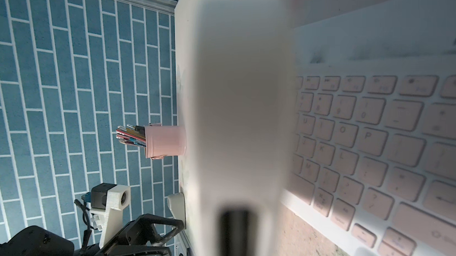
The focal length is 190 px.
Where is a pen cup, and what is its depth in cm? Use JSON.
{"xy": [164, 137], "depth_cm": 53.8}
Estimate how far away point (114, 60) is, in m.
0.59
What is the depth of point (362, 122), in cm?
12.0
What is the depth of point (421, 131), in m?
0.10
